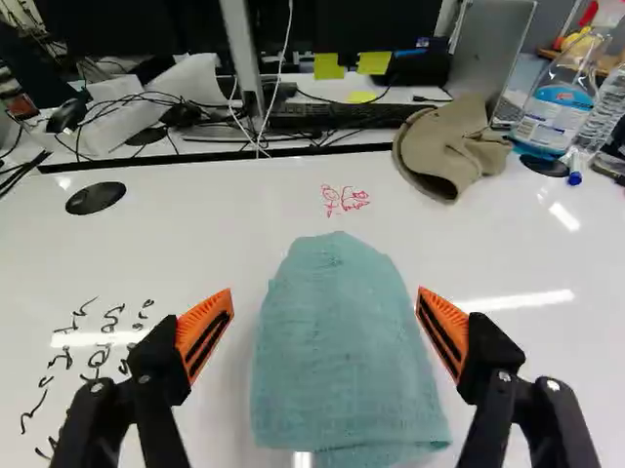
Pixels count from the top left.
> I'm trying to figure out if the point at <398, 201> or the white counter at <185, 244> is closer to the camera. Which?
The white counter at <185, 244>.
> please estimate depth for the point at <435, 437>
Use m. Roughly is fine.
0.15 meters.
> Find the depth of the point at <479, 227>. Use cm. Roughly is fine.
34 centimeters.
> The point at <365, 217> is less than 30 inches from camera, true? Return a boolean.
True
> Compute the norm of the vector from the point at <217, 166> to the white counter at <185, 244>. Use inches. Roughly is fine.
8 inches.
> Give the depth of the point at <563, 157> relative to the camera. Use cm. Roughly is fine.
46 centimeters.
